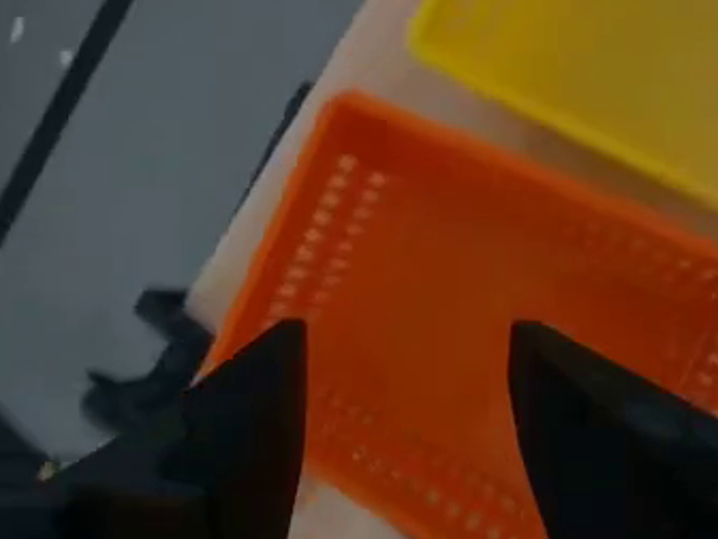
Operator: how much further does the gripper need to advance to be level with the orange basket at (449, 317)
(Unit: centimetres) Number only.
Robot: 14.4
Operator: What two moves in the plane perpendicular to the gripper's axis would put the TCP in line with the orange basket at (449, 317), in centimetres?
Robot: right by 2.5, down by 6.5
